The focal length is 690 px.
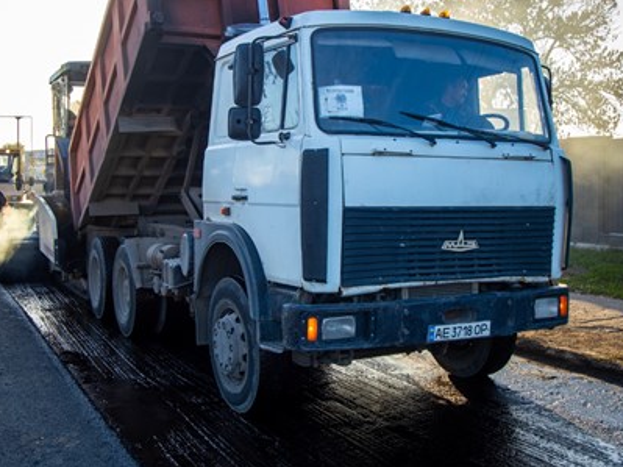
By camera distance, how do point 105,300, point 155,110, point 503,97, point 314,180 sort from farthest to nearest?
point 105,300 → point 155,110 → point 503,97 → point 314,180

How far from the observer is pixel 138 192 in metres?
8.19

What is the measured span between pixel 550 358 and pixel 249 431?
3366 millimetres

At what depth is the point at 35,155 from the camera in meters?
12.4

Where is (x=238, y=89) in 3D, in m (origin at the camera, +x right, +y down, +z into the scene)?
(-0.48, -0.94, 4.48)

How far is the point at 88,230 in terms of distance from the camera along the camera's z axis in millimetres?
9097

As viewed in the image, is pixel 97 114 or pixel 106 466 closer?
pixel 106 466

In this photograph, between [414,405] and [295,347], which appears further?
[414,405]

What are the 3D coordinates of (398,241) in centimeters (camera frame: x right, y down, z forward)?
(54, 5, 426)

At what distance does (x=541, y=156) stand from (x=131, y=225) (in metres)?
5.31

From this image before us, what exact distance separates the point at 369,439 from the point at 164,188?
4422mm

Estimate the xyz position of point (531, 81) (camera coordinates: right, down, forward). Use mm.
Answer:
(1618, -1114, 5045)

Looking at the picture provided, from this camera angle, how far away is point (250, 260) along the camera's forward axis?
15.2ft

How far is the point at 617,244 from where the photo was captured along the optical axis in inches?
561

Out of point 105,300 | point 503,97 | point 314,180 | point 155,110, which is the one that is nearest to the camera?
point 314,180

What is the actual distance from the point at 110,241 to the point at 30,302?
239 cm

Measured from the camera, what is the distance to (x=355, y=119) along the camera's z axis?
4.26m

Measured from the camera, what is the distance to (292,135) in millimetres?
4319

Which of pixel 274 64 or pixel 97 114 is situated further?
pixel 97 114

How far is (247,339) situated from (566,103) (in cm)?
2428

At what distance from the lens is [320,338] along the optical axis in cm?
408

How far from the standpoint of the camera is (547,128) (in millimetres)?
4941

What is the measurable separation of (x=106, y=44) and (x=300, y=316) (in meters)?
4.66
